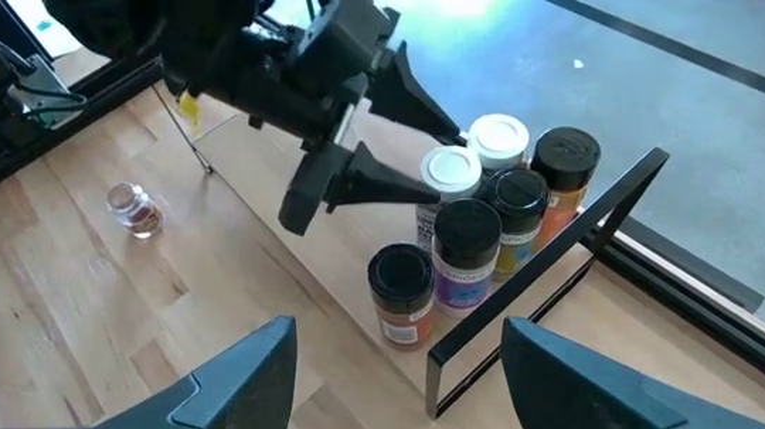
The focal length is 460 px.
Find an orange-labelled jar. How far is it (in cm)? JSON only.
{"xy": [401, 271], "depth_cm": 30.6}
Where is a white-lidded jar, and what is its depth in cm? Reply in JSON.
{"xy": [499, 133], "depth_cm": 34.7}
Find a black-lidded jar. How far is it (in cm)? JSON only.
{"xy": [514, 190], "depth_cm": 32.4}
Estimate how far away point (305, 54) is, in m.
0.272
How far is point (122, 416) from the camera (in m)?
0.062
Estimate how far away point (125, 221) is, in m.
0.514
